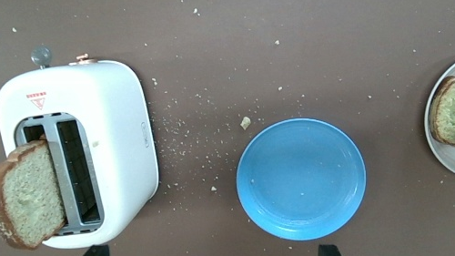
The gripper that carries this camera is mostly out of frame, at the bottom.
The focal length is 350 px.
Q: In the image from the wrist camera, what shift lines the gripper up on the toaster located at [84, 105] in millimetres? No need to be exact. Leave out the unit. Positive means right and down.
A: [-164, -57]
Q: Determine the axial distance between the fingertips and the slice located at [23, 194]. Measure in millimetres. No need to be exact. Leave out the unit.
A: 208
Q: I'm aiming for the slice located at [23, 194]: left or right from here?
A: left
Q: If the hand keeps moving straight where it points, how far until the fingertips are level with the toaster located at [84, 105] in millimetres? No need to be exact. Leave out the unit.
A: 239
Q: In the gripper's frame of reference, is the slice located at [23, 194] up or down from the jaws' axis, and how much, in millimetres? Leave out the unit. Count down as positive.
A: 37
